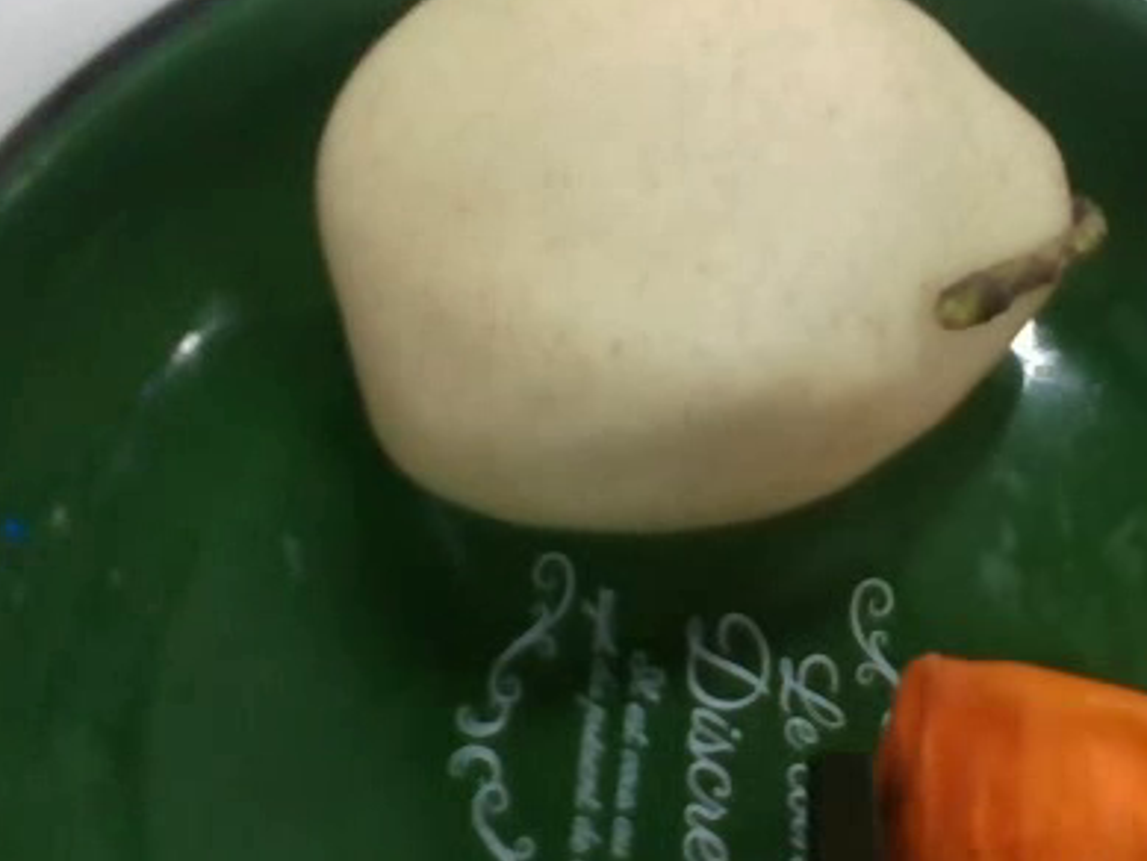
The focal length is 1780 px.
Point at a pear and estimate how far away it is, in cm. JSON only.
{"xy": [667, 225], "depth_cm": 20.0}
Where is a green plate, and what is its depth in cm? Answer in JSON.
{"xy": [119, 788], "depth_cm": 24.0}
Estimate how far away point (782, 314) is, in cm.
20.2
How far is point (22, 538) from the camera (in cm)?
24.2
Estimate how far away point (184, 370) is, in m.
0.253
